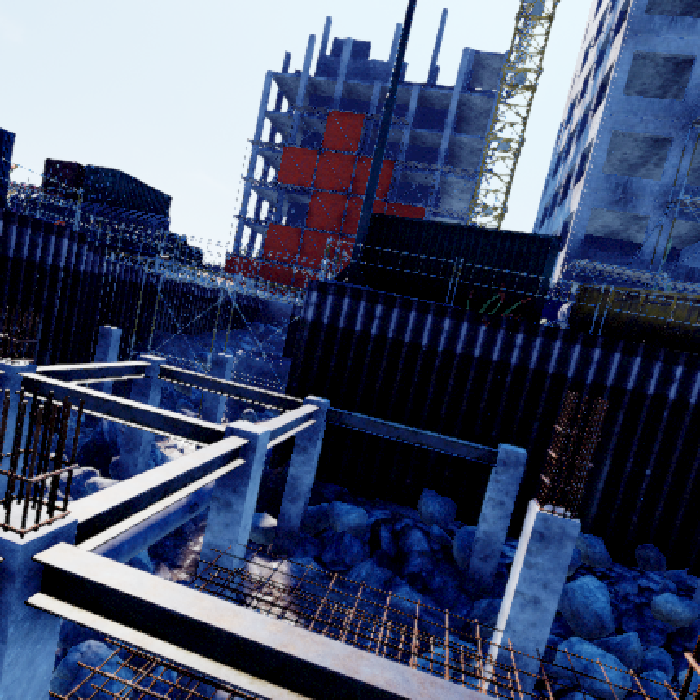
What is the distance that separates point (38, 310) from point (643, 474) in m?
18.2

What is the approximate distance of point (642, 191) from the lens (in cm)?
2914

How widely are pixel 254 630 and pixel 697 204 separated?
31500mm

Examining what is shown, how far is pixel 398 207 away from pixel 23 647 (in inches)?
2075

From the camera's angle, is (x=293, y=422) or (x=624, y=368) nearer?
(x=293, y=422)

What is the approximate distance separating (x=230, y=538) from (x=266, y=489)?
24.4 ft

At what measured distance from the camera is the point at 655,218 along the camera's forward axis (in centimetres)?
2903

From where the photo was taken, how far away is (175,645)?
361 cm

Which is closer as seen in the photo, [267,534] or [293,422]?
[293,422]

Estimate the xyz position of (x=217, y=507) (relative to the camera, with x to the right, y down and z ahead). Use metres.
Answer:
(-2.29, 2.69, 8.59)

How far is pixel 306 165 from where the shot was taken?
180 feet

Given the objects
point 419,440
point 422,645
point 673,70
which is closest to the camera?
point 422,645

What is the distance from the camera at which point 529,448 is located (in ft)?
48.8

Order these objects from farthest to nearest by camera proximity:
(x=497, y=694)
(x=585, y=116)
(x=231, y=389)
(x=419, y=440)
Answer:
(x=585, y=116) > (x=231, y=389) > (x=419, y=440) > (x=497, y=694)

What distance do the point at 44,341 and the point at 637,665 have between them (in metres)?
17.9

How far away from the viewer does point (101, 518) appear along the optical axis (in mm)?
4942

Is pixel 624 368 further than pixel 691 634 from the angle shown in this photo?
Yes

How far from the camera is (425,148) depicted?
58955 millimetres

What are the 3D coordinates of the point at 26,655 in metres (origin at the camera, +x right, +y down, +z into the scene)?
(-2.58, 2.43, 3.81)

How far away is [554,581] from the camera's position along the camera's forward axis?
25.2 ft

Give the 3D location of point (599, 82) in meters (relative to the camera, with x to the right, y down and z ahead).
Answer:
(14.55, -15.68, 33.11)

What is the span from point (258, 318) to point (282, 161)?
64.6ft

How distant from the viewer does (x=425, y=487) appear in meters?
15.4
